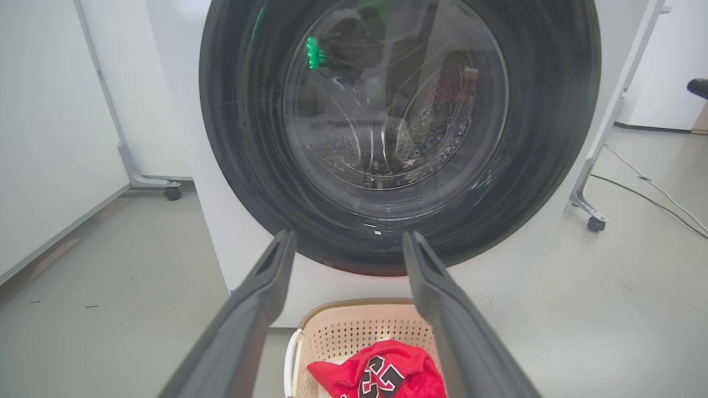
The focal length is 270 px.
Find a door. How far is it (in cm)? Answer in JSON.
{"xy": [238, 139], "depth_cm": 34.7}
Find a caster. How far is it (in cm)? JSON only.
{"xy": [594, 224], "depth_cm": 99.3}
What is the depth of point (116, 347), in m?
0.544
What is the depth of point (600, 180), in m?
1.462
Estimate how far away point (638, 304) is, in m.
0.695
